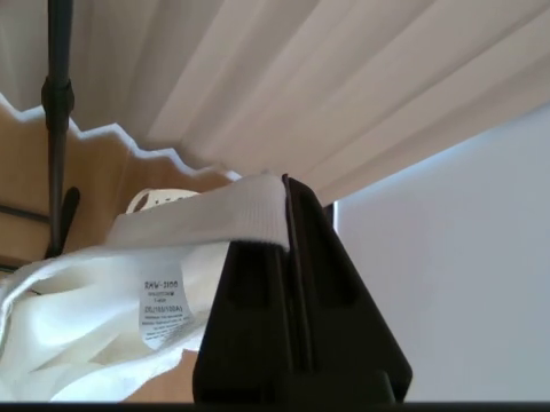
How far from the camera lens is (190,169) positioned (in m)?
1.427

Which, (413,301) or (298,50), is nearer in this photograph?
(298,50)

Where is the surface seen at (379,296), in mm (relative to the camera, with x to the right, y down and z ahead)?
(347, 303, 1255)

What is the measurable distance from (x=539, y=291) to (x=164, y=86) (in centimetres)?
105.6

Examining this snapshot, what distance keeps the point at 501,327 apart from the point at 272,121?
0.810 meters

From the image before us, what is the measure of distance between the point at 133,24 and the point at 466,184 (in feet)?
3.178

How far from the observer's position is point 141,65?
988mm

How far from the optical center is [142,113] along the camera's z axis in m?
1.172

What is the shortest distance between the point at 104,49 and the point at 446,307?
3.707 ft

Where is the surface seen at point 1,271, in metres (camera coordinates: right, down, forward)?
(-0.788, 0.191, 1.013)

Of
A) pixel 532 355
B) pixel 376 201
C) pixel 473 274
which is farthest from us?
pixel 376 201

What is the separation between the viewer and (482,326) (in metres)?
0.941

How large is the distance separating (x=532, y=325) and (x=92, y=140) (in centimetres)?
137.4

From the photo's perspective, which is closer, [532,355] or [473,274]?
[532,355]

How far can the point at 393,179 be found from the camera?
52.55 inches

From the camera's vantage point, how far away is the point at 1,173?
1.092 metres

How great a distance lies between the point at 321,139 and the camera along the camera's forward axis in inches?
47.64

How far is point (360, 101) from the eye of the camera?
102.0 cm

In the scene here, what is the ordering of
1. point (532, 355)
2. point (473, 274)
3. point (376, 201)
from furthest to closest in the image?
point (376, 201)
point (473, 274)
point (532, 355)

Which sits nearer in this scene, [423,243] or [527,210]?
[527,210]

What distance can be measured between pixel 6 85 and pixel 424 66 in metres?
1.116

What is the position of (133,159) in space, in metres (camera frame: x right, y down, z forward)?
(-0.515, -0.169, 1.323)

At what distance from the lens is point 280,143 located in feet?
4.128
